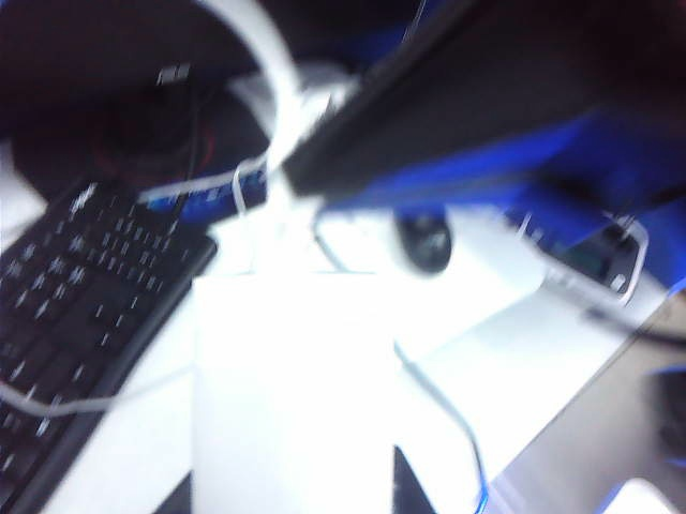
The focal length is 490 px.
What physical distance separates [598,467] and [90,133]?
1417 mm

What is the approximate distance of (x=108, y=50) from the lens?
37.5cm

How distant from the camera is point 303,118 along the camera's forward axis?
0.60 meters

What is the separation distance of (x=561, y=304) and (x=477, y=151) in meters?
0.56

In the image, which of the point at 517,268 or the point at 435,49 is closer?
the point at 435,49

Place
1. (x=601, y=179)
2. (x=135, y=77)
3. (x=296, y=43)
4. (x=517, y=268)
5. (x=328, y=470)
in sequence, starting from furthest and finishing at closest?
(x=517, y=268) → (x=296, y=43) → (x=135, y=77) → (x=601, y=179) → (x=328, y=470)

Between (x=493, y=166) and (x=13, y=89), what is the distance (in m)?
0.39

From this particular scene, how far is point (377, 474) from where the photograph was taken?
0.09 m

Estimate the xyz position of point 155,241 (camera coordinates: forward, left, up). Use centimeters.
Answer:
(44.1, 17.8, 1.5)

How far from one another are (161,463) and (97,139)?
337 mm

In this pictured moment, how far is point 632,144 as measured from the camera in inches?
3.61

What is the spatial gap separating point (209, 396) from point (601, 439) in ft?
5.06

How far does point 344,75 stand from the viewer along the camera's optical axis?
70.3 cm

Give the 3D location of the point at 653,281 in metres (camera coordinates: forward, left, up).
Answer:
(0.669, -0.411, -0.031)

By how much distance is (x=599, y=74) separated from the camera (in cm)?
9.4

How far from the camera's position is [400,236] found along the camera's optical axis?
0.56 meters

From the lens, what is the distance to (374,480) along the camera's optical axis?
0.09 meters

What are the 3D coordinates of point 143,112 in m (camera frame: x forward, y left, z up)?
(0.479, 0.205, 0.142)

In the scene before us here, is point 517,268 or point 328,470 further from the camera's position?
point 517,268

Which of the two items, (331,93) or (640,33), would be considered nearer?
(640,33)

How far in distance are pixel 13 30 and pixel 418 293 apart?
0.41m

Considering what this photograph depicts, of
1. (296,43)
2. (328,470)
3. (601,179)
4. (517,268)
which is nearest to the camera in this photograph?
(328,470)

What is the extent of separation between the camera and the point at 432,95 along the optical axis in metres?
0.10
